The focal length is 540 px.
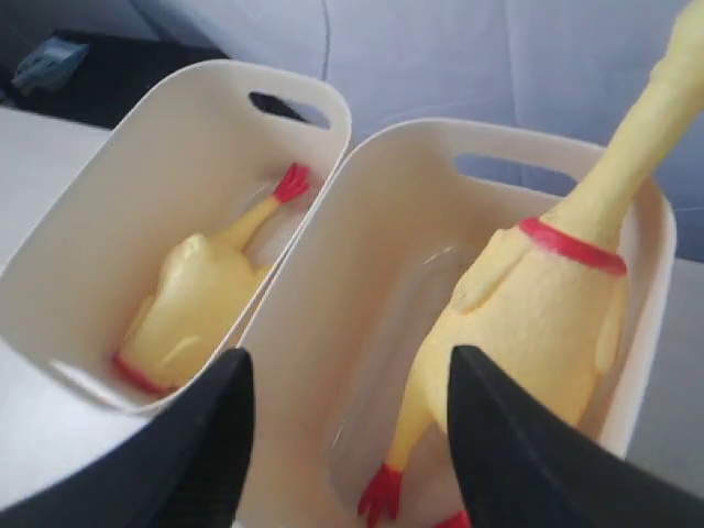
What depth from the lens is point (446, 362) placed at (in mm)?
275

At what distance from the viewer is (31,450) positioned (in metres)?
0.452

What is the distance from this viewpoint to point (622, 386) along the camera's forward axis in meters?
0.233

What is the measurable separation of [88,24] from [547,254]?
1.144 m

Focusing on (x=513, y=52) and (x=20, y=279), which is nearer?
(x=20, y=279)

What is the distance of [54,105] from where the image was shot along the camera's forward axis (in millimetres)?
1016

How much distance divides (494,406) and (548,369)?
0.180 metres

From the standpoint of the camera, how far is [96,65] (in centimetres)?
104.7

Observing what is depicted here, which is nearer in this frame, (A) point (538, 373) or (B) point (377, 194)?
(A) point (538, 373)

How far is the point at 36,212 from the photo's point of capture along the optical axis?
23.56 inches

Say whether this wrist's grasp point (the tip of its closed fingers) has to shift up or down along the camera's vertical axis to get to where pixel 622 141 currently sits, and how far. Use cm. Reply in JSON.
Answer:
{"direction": "up", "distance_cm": 7.9}

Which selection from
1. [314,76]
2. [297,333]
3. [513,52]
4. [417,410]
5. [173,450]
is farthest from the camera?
[314,76]

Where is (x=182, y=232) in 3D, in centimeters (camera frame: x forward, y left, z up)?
(46.5, 14.4, 0.7)

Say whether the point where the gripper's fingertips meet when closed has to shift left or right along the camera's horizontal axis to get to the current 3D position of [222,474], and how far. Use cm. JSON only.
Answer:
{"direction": "left", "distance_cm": 2.1}

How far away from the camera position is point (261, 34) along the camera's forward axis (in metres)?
0.611

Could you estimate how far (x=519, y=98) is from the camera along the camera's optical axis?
503mm

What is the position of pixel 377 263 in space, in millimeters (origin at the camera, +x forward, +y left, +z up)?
(388, -20, -16)

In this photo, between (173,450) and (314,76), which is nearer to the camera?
(173,450)

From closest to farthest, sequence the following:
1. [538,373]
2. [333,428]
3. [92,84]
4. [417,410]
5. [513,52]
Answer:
[538,373] < [417,410] < [333,428] < [513,52] < [92,84]

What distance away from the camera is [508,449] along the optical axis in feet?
0.261

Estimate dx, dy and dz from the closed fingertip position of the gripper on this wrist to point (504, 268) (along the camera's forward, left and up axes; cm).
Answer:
(14.7, -7.6, 1.8)

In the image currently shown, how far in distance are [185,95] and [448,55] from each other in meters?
0.237

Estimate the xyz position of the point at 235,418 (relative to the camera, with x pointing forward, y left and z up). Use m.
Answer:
(0.100, 0.021, -0.033)

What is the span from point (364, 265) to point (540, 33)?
23.7cm

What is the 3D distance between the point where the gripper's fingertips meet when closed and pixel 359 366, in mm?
283

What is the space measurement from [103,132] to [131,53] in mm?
478

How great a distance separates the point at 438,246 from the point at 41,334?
28.1 centimetres
